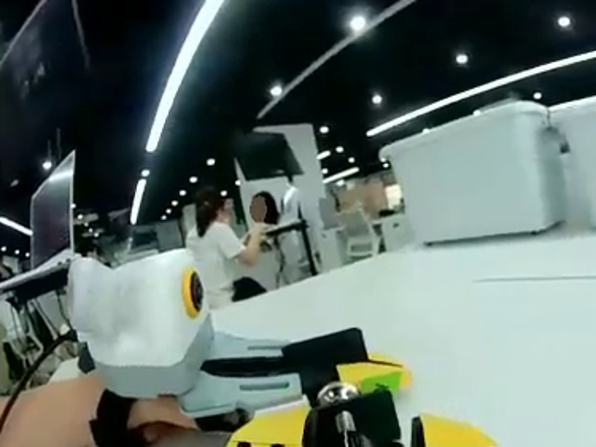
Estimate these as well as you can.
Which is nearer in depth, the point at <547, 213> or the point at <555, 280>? I'd say the point at <555, 280>.
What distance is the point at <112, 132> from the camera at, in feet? Maybe 12.6 feet.
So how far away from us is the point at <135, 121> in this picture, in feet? I'd say 12.5 feet.
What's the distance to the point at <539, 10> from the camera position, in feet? 8.4 feet, roughly.
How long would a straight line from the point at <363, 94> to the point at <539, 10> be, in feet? approx 9.6 feet
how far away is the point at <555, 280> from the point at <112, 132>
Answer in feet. Around 15.4 feet.
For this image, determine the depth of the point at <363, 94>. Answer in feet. About 16.0 feet from the camera.
